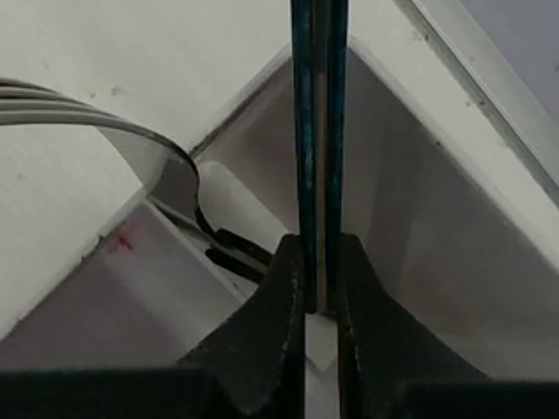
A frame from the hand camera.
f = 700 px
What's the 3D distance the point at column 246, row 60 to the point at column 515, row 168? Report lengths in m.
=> About 0.128 meters, straight-line.
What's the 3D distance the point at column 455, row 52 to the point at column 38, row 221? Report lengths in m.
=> About 0.185 meters, straight-line.
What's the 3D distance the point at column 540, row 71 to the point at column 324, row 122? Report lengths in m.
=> About 0.226 meters, straight-line.
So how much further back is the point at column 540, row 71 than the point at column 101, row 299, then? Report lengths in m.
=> By about 0.059 meters.
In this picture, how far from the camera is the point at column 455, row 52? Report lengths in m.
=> The depth is 0.300 meters.
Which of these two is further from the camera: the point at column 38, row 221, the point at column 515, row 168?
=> My answer is the point at column 515, row 168.
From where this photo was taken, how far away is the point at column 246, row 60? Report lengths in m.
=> It's roughly 0.270 meters from the lens.
